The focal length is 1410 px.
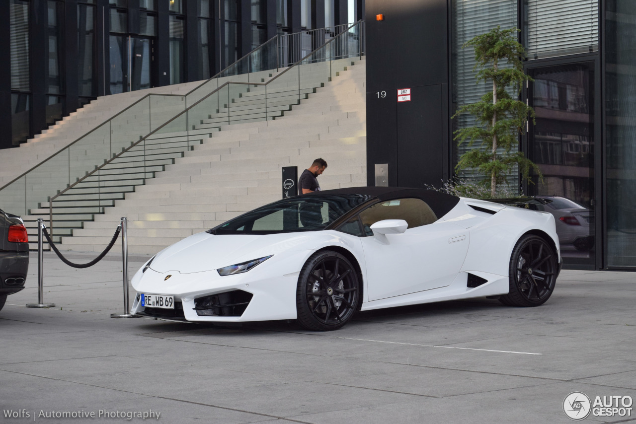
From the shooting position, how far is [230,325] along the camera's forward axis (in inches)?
486

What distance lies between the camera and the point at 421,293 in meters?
12.8

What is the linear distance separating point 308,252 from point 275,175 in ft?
68.3

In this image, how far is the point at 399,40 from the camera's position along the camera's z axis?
26.2m

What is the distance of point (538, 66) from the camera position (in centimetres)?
2315

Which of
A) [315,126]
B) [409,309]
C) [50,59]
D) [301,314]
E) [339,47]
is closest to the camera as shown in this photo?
[301,314]

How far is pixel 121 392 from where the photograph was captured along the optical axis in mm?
7745

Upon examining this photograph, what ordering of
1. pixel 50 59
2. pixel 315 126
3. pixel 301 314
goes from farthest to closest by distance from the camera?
pixel 50 59 > pixel 315 126 > pixel 301 314

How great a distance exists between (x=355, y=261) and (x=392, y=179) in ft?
46.7

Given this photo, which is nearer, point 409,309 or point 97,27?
point 409,309

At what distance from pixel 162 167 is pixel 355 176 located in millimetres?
9212

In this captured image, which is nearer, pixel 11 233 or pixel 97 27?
pixel 11 233

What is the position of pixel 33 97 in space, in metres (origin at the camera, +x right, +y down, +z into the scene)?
(-10.94, -4.41, 54.33)

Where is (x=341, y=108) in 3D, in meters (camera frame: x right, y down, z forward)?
(0.61, -2.65, 36.36)

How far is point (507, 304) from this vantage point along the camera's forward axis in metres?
14.3

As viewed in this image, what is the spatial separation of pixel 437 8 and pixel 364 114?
30.1 feet

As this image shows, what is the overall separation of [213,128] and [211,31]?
81.8 ft

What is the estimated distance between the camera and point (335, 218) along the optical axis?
12406mm

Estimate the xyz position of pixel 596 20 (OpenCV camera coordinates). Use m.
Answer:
(4.35, -3.00, 22.10)

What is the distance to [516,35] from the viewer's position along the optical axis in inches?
926

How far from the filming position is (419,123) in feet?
83.8

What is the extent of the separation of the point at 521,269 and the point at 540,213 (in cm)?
100

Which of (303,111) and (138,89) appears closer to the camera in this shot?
(303,111)
